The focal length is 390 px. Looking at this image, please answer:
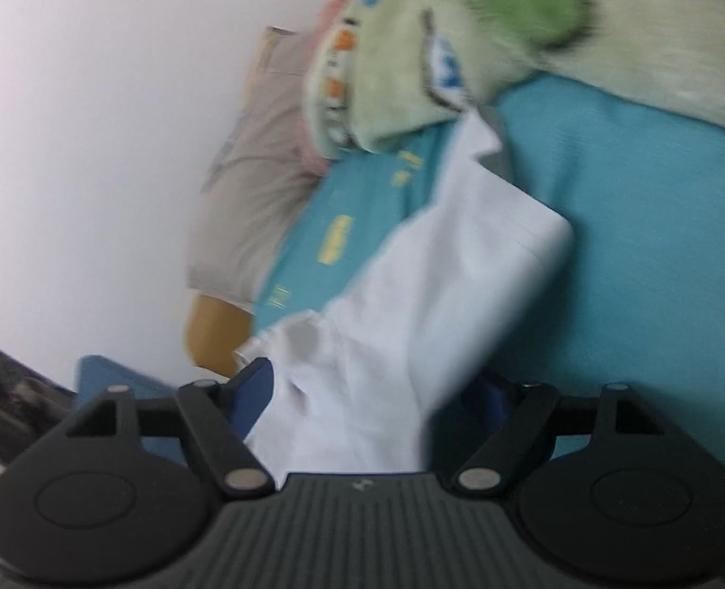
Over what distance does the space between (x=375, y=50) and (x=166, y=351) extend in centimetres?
113.8

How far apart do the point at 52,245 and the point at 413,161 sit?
3.966ft

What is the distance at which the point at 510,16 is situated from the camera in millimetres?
140

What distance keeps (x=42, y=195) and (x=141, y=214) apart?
38.4cm

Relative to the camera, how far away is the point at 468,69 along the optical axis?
8.54 inches

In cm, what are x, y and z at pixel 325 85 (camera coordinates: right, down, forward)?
(-4.3, -24.0, 41.4)

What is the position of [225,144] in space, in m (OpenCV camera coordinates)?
(-0.335, -0.360, 0.879)

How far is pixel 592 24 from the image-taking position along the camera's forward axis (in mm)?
103

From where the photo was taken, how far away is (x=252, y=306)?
0.887 metres

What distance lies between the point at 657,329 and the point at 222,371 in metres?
1.074

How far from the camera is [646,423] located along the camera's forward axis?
0.075 metres

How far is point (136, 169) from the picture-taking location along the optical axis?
952 mm

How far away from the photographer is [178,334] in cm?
113.8

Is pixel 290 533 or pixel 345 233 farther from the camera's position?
pixel 345 233

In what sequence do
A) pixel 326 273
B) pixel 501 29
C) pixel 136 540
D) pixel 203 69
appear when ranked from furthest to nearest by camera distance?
pixel 203 69 > pixel 326 273 > pixel 501 29 > pixel 136 540

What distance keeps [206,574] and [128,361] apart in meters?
1.361

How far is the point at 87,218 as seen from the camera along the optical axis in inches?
38.14

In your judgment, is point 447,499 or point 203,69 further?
point 203,69

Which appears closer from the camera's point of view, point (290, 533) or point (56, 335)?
point (290, 533)

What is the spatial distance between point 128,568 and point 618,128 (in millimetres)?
189

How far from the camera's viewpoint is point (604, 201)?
12.7cm

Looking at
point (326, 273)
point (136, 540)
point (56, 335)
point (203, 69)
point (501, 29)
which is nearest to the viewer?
point (136, 540)

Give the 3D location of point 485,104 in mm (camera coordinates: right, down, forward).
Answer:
(82, -125, 233)
